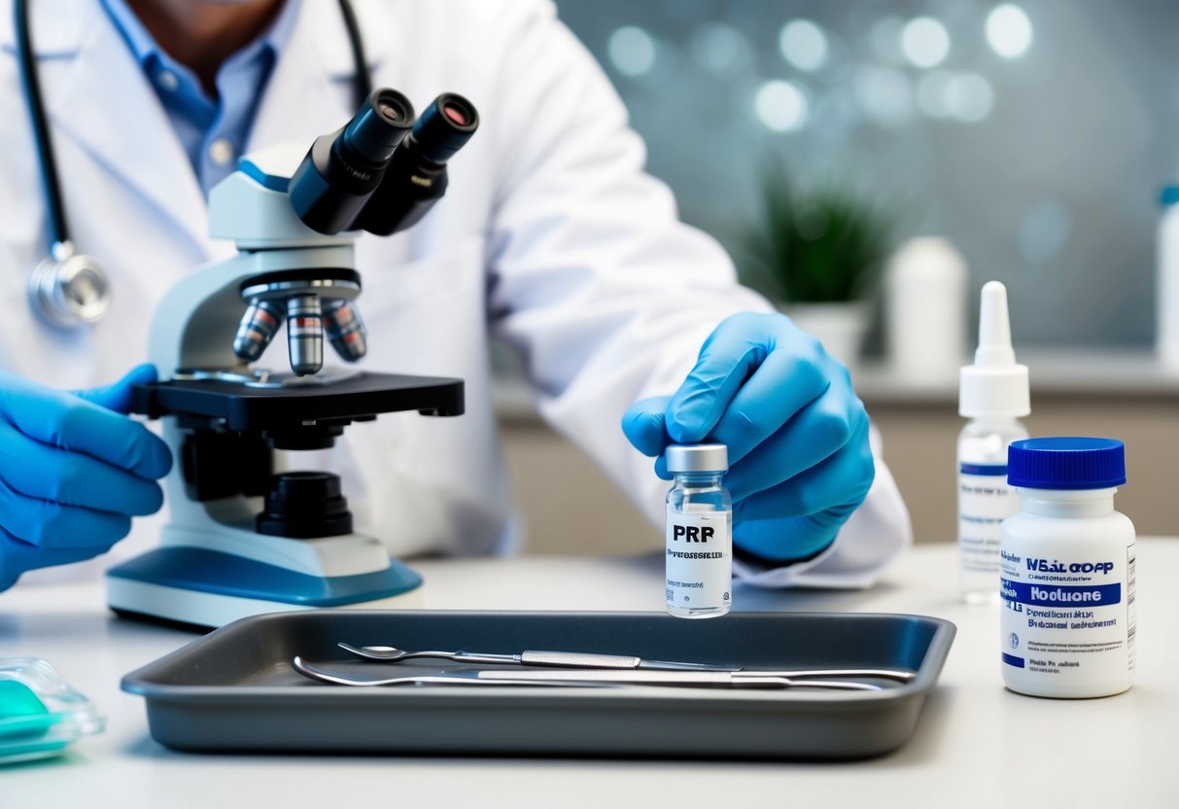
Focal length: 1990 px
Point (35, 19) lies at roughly 1178 millimeters from the camera.
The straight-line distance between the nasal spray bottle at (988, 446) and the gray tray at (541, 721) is 299 millimeters.
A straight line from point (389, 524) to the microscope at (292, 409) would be 332 millimeters long.
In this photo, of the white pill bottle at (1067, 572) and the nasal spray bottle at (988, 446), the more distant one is the nasal spray bottle.
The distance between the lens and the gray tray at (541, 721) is 741 millimeters.
